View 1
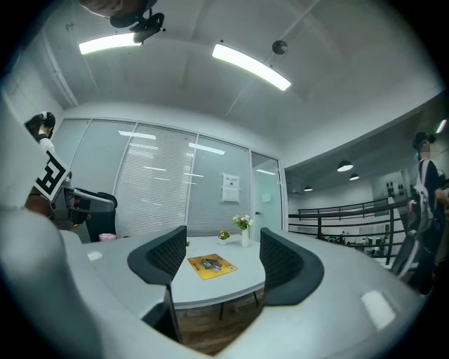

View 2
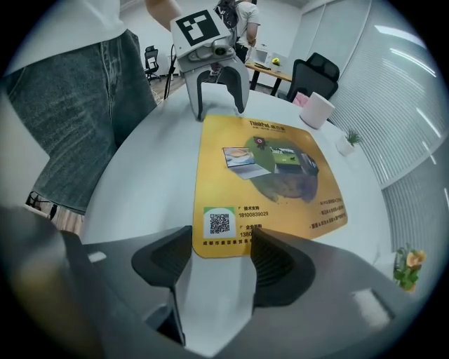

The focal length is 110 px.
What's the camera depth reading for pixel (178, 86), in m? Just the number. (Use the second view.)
1.96
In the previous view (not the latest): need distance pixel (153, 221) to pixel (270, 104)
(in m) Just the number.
3.12
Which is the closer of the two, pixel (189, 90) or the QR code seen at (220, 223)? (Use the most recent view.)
QR code seen at (220, 223)
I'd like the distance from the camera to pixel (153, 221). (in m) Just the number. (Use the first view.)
1.19
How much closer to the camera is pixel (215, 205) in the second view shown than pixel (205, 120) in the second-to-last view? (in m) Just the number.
1.76
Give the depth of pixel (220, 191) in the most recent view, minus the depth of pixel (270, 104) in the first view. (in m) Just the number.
-1.89
